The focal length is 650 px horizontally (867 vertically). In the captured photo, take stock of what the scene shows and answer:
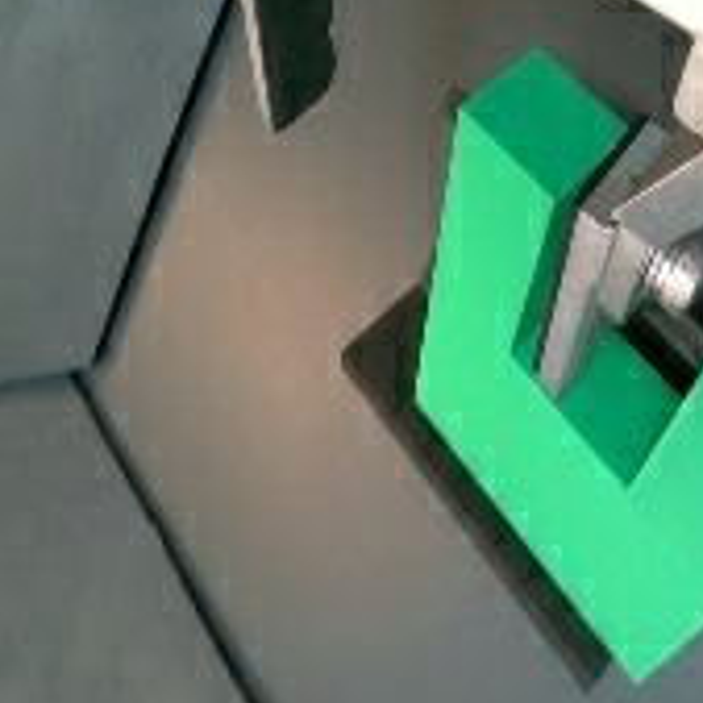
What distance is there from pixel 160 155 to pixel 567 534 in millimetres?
247

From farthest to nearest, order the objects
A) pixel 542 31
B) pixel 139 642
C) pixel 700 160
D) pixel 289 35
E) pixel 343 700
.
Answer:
pixel 139 642 → pixel 343 700 → pixel 542 31 → pixel 289 35 → pixel 700 160

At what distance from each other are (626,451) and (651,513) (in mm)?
14

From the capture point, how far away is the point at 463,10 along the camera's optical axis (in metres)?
0.25

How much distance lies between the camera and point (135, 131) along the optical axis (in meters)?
0.33

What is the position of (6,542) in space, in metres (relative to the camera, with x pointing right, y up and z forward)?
(-0.184, -0.077, 0.354)

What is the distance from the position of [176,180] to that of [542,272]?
237mm

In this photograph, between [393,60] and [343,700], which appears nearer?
[393,60]

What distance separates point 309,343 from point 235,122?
0.09 m

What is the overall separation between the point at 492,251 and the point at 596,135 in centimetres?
3.3

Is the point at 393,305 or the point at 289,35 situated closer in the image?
the point at 289,35

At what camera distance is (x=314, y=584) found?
302 millimetres

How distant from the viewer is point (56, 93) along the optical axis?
12.77 inches

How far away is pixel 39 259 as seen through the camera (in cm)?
35.6

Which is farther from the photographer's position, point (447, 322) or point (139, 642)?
point (139, 642)

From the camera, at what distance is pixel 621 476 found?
0.16 meters

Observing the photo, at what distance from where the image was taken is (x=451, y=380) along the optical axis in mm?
208

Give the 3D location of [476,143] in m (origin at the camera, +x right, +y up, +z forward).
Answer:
(0.030, 0.037, 0.153)

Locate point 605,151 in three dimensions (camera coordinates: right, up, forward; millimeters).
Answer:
(60, 35, 149)

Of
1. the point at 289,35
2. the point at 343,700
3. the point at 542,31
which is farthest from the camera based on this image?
the point at 343,700

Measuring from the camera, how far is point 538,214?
14.6 cm

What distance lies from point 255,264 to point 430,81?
108 mm

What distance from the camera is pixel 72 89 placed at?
1.063 ft
